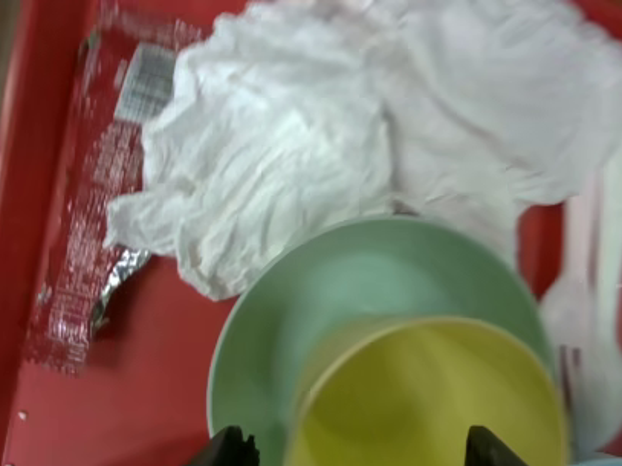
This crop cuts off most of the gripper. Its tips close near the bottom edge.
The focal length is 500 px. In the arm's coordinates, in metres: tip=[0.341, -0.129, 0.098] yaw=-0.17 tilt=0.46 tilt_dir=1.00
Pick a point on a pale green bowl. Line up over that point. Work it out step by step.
Pale green bowl: pixel (387, 266)
Spot straight below the gripper: (308, 351)
Offset right in the picture ≈ 0.032 m
Offset up in the picture ≈ 0.034 m
Picture right, in the arm's axes = (cos(yaw), sin(yaw)) = (cos(-0.17), sin(-0.17)) = (0.986, -0.169)
Picture up, in the arm's axes = (-sin(yaw), cos(yaw)) = (0.169, 0.986)
Move = offset right × picture right + offset up × picture up = 0.032 × (0.986, -0.169) + 0.034 × (0.169, 0.986) = (0.037, 0.028) m
Goal = tip + move = (0.341, -0.129) + (0.037, 0.028) = (0.378, -0.101) m
Length of the move = √(0.037² + 0.028²) = 0.046 m
Already lined up (within 0.02 m)? 0.046 ≥ 0.02, so no
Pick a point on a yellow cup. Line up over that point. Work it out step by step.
Yellow cup: pixel (408, 379)
Spot straight below the gripper: (308, 351)
Offset right in the picture ≈ 0.042 m
Offset up in the picture ≈ -0.013 m
Picture right, in the arm's axes = (cos(yaw), sin(yaw)) = (cos(-0.17), sin(-0.17)) = (0.986, -0.169)
Picture up, in the arm's axes = (-sin(yaw), cos(yaw)) = (0.169, 0.986)
Move = offset right × picture right + offset up × picture up = 0.042 × (0.986, -0.169) + (-0.013) × (0.169, 0.986) = (0.039, -0.020) m
Goal = tip + move = (0.341, -0.129) + (0.039, -0.020) = (0.380, -0.149) m
Length of the move = √(0.039² + (-0.020)²) = 0.044 m
Already lined up (within 0.02 m)? 0.044 ≥ 0.02, so no
